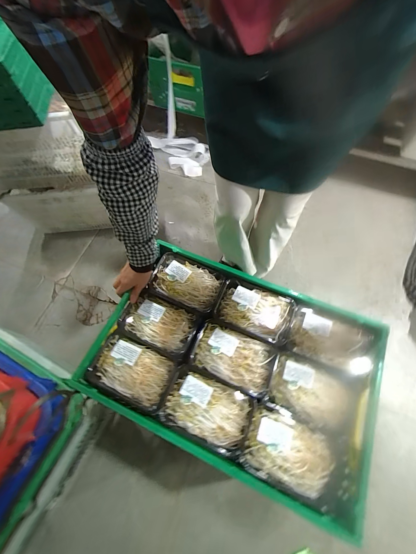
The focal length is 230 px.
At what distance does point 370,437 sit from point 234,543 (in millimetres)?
600

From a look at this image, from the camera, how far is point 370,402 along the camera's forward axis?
18.75 inches

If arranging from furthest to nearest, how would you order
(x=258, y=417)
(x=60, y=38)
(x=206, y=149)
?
(x=206, y=149), (x=258, y=417), (x=60, y=38)

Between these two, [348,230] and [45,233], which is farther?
[45,233]

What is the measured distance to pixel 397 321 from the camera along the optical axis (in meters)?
0.960

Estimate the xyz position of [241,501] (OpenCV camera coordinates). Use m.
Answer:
(0.107, 0.732, 0.763)

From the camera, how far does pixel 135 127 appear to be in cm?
31.7

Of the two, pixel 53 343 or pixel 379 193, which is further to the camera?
pixel 379 193

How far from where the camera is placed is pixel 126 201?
40.9 centimetres

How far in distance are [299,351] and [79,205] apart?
1.017 meters

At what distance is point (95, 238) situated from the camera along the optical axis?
1254 millimetres

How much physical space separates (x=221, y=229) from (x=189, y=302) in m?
0.246

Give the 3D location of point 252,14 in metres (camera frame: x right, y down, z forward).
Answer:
(0.031, -0.182, 0.162)

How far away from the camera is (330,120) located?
40.3 cm

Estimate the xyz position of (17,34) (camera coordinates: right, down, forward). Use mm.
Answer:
(-170, -216, 208)

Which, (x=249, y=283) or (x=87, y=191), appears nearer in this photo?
(x=249, y=283)

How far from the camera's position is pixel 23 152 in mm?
803

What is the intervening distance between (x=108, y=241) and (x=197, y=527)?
1228 mm

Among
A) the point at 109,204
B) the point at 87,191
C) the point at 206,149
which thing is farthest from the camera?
the point at 206,149

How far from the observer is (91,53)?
22.2 cm

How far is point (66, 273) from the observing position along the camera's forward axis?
117.8 cm

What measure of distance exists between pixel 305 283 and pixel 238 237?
522 millimetres

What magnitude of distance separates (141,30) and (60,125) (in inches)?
26.34
